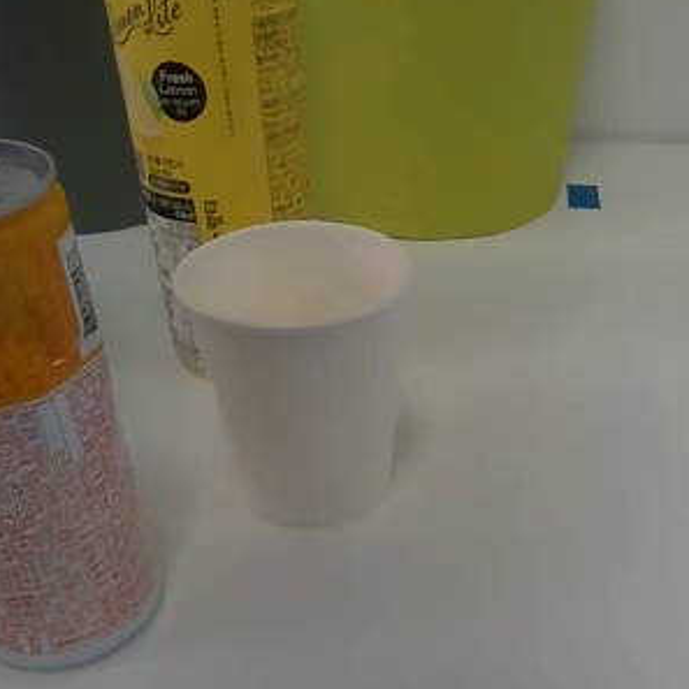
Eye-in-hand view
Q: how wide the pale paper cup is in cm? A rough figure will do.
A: 6 cm
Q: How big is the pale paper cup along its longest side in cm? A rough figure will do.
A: 10 cm
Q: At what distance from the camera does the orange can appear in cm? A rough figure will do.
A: 22 cm
